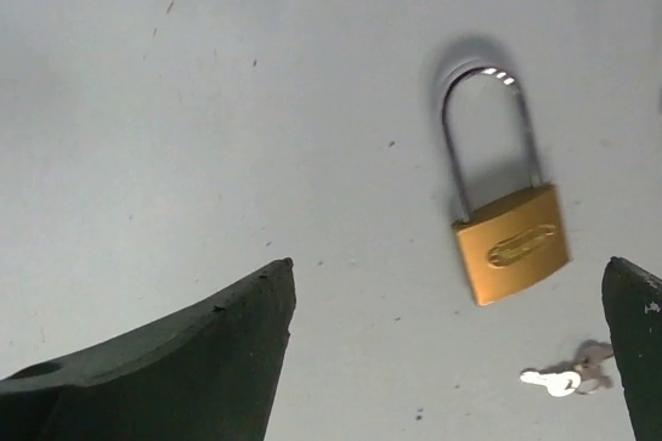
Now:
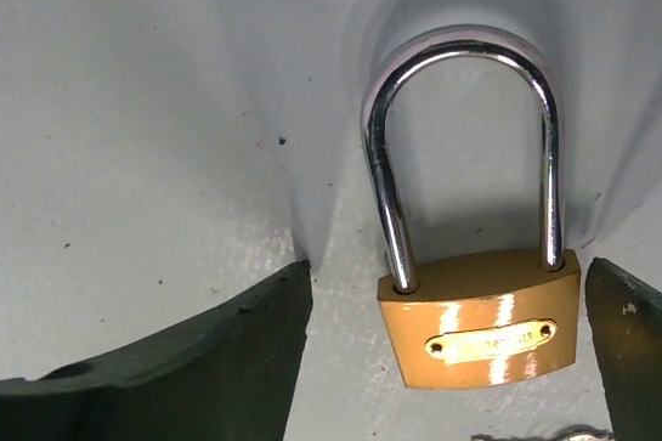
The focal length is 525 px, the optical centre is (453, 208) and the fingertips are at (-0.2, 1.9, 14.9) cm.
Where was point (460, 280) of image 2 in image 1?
[494, 207]
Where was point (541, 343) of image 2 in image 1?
[546, 243]
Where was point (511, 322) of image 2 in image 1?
[528, 228]
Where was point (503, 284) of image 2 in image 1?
[517, 202]
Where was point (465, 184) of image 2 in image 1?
[485, 152]
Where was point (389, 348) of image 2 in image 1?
[463, 274]
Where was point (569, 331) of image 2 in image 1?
[559, 231]
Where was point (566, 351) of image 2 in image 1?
[562, 248]
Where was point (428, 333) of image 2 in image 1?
[485, 248]
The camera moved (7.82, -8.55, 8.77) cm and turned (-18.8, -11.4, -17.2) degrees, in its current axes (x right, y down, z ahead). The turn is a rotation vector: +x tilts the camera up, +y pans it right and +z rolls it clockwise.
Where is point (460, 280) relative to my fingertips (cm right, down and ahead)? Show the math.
Match in image 1: (494, 207)
Lens distortion: small
With the camera's turn undone = (494, 207) rotated by (18.8, 11.4, 17.2) degrees = (632, 57)
Shift in y = 57 - 280 = -223 px
Pixels from centre = 57 - 208 = -151 px
Depth = (focal length * move down - pixels from centre * move ahead) / shift = (525 * (-8.55) - (-151) * 8.77) / (-223) = (-4488.75 - (-1324.27)) / (-223) = -3164.48 / (-223) = 14.2 cm
Right of the camera = (x - centre x) * depth / focal length = (460 - 453) * 14.2 / 525 = 0.2 cm
Down from the camera = (y - centre y) * depth / focal length = (280 - 208) * 14.2 / 525 = 1.9 cm
From the fingertips = (right, down, depth) - fingertips = (0.2, 1.9, 14.2) - (-0.2, 1.9, 14.9) = (0.4, 0.0, -0.7) cm
Between the fingers? yes
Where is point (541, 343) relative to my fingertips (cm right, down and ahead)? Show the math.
Match in image 1: (546, 243)
Lens distortion: small
With the camera's turn undone = (546, 243) rotated by (18.8, 11.4, 17.2) degrees = (673, 112)
Shift in y = 112 - 343 = -231 px
Pixels from centre = 112 - 208 = -96 px
Depth = (focal length * move down - pixels from centre * move ahead) / shift = (525 * (-8.55) - (-96) * 8.77) / (-231) = (-4488.75 - (-841.92)) / (-231) = -3646.83 / (-231) = 15.8 cm
Right of the camera = (x - centre x) * depth / focal length = (541 - 453) * 15.8 / 525 = 2.6 cm
Down from the camera = (y - centre y) * depth / focal length = (343 - 208) * 15.8 / 525 = 4.1 cm
From the fingertips = (right, down, depth) - fingertips = (2.6, 4.1, 15.8) - (-0.2, 1.9, 14.9) = (2.8, 2.2, 0.9) cm
Between the fingers? no
